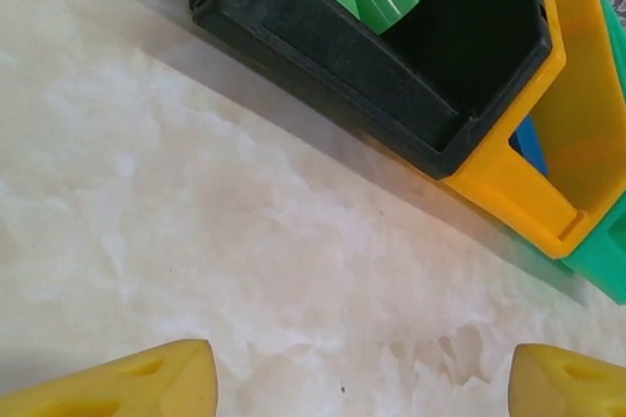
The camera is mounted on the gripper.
As viewed from the wrist camera, by how much is the black container at (429,84) above or below the gripper's line?

10 mm up

my fingertips and the orange-yellow bin at (577,105), less than 500 mm apart? (yes/no)

Yes

How far to the left or right of where the gripper is pointing is the black container at (429,84)?

24 mm right

Measured only along the gripper's pointing direction, how far away from the fingertips is the black container at (429,84)?

124 mm

